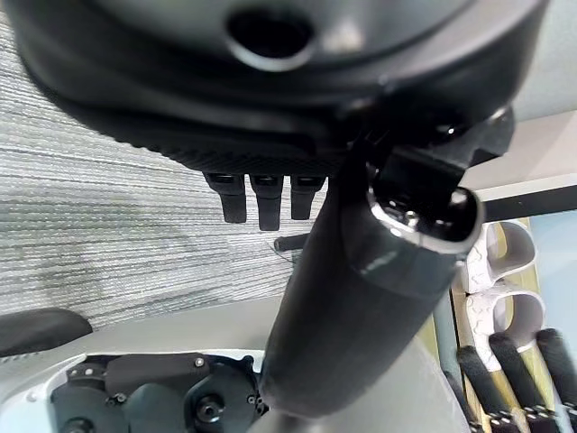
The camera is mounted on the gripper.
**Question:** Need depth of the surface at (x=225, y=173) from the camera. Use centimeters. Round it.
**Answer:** Around 8 cm.

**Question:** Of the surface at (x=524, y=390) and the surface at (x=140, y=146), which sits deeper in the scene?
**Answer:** The surface at (x=524, y=390).

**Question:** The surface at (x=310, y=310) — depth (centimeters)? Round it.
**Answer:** Around 7 cm.

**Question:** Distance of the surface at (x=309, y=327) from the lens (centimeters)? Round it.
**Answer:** Around 7 cm.

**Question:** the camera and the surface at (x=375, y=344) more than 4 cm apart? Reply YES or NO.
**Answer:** YES.

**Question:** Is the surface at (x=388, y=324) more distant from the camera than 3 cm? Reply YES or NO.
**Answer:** YES.

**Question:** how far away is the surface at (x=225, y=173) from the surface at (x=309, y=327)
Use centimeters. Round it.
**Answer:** Around 5 cm.

